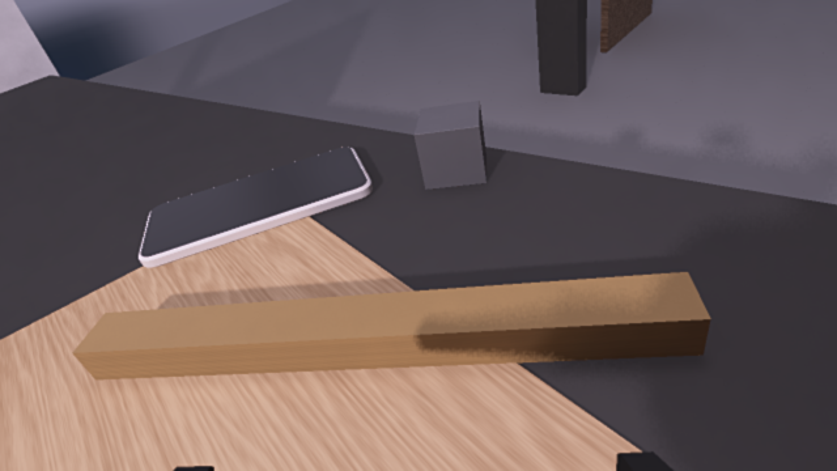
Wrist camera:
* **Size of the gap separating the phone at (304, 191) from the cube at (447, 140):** 35 millimeters
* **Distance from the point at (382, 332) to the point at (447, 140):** 142 millimeters
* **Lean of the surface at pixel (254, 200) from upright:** 90°
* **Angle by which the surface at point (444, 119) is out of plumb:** 90°
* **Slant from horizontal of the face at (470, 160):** 90°
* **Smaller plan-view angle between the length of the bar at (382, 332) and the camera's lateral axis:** 6°
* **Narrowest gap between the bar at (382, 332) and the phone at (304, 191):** 60 millimeters
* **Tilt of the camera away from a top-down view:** 55°
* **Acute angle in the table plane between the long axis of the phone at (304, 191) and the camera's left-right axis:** 18°
